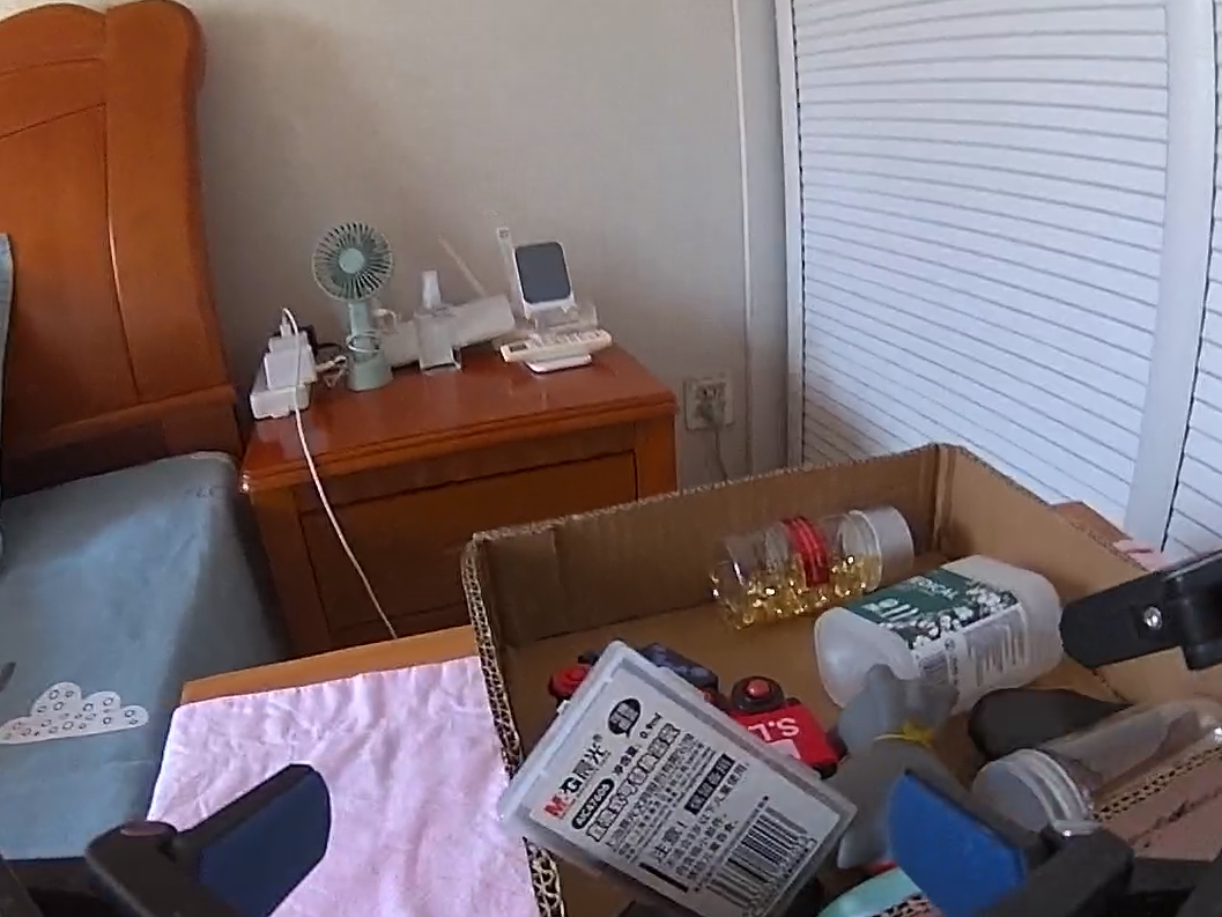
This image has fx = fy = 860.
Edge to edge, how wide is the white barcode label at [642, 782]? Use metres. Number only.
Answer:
0.050
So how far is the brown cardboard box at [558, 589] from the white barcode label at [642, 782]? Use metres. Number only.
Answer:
0.190
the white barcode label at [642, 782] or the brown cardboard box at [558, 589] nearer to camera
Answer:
white barcode label
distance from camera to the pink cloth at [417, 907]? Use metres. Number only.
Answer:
0.287
